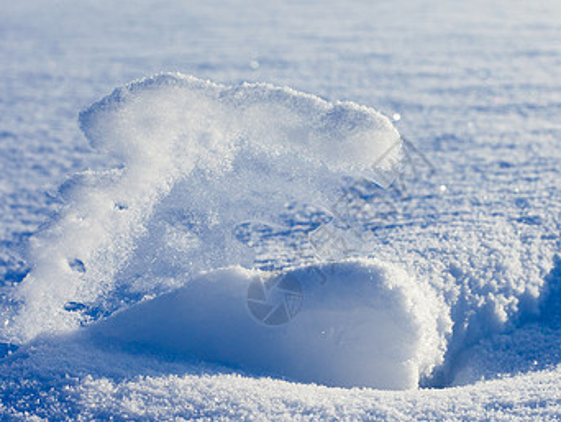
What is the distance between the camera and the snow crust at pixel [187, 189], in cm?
The depth is 52.1cm.

